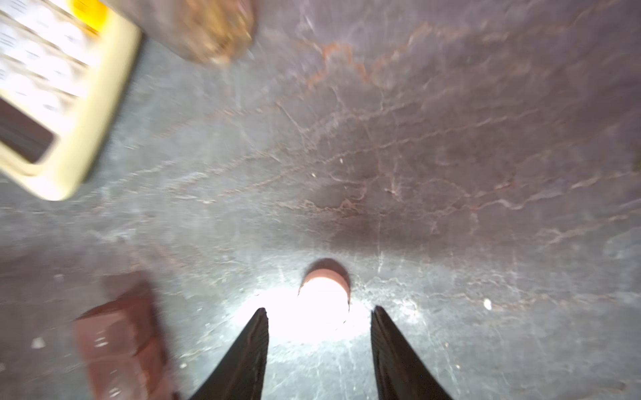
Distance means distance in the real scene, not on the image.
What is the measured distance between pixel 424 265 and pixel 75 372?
0.270m

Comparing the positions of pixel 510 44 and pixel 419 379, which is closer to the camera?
pixel 419 379

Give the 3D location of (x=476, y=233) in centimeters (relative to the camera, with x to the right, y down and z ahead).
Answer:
(9.0, 2.1, 12.7)

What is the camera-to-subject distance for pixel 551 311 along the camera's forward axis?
0.125 m

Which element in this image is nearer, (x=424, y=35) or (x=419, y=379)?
(x=419, y=379)

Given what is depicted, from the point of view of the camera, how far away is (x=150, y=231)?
155 mm

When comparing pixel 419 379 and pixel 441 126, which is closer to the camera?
pixel 419 379

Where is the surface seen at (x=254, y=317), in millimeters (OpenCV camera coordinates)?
(-24, 45, 87)

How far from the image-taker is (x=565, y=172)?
0.387ft

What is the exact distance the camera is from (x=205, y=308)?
0.154 m

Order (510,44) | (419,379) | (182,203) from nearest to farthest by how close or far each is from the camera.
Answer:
(419,379)
(510,44)
(182,203)

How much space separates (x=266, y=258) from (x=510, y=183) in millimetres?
146

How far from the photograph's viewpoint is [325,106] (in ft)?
0.433

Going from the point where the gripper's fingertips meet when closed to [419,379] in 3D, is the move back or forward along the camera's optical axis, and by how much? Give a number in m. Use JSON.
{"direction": "back", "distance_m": 0.034}

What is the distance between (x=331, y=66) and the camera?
130mm

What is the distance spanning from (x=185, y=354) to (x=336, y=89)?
195 mm

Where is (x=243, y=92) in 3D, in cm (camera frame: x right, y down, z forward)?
(-4.5, -5.9, 13.8)

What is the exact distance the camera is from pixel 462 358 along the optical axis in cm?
13.4

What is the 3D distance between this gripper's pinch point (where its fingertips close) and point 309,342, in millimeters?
65

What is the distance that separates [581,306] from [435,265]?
0.077 meters

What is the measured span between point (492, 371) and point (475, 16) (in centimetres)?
18.6

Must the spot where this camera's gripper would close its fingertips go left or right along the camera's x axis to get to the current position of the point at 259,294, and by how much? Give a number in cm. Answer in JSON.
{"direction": "left", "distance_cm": 3.7}

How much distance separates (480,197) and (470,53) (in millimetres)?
72

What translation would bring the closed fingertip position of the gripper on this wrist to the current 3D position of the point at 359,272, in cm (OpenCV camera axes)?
(2.7, -0.6, 4.4)

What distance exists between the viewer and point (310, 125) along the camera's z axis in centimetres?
13.4

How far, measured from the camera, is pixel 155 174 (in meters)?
0.151

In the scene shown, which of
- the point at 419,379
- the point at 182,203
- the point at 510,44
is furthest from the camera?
the point at 182,203
